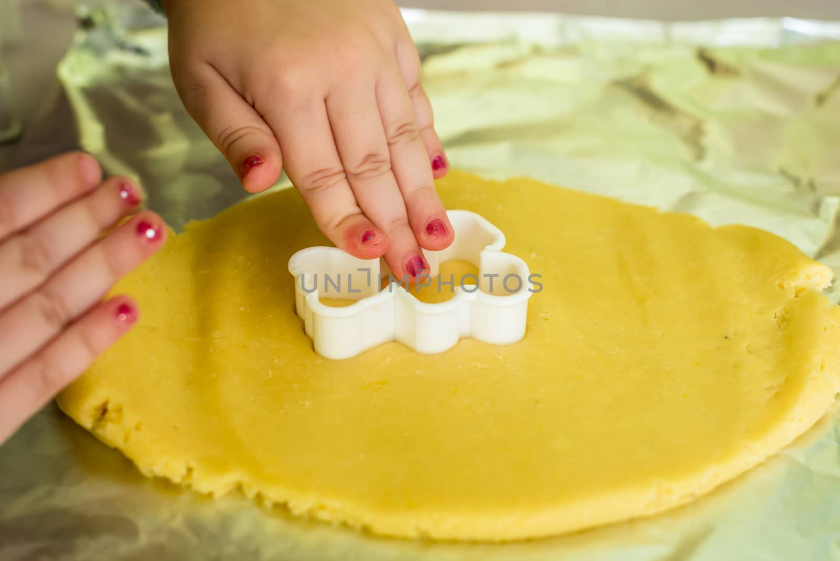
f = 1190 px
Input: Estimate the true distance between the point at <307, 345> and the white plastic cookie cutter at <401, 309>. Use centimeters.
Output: 2.7
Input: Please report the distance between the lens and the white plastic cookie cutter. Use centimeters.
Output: 31.2
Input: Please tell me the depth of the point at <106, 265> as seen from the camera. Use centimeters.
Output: 25.6
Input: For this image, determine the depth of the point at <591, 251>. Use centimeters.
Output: 36.0
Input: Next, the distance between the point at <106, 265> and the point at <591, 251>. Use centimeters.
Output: 15.9
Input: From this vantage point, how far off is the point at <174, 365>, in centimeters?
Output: 30.8
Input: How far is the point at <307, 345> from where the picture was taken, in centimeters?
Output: 31.6
